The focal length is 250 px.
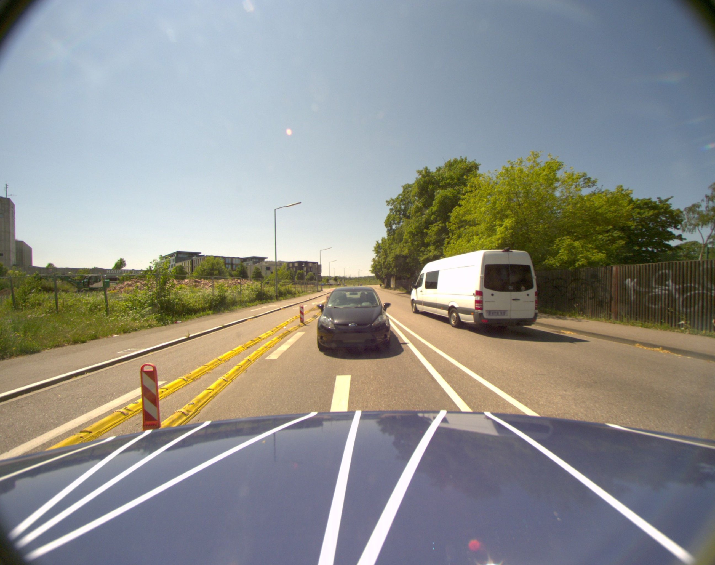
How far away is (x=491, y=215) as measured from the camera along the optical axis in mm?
13848

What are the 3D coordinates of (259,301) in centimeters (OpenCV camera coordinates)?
(-761, 123, 1921)

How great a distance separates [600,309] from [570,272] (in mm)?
1908

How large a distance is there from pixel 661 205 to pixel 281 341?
65114mm

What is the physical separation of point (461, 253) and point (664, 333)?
8385 millimetres

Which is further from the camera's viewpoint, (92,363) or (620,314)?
(620,314)

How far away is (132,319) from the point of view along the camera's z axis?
9048 mm

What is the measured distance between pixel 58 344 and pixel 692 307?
56.4ft

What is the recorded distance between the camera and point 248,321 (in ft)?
37.4

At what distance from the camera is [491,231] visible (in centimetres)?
1307

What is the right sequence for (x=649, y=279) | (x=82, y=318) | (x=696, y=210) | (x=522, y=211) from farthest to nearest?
1. (x=696, y=210)
2. (x=522, y=211)
3. (x=82, y=318)
4. (x=649, y=279)

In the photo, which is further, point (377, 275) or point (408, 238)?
point (377, 275)

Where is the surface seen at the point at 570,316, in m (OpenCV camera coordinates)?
(9.04, 1.31, 10.73)

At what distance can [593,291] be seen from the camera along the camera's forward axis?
32.5 feet

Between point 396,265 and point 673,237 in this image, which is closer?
point 396,265

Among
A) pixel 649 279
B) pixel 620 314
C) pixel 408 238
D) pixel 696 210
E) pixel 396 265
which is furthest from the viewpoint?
pixel 696 210

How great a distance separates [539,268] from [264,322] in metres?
10.5

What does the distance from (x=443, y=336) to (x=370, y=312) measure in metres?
2.95

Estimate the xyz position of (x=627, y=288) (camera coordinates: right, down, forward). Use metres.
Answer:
(9.35, 0.11, 8.74)

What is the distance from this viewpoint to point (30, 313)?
12246 mm

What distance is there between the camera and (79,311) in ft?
37.8

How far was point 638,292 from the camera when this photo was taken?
843 cm

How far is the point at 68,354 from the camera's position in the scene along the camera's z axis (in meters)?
6.06
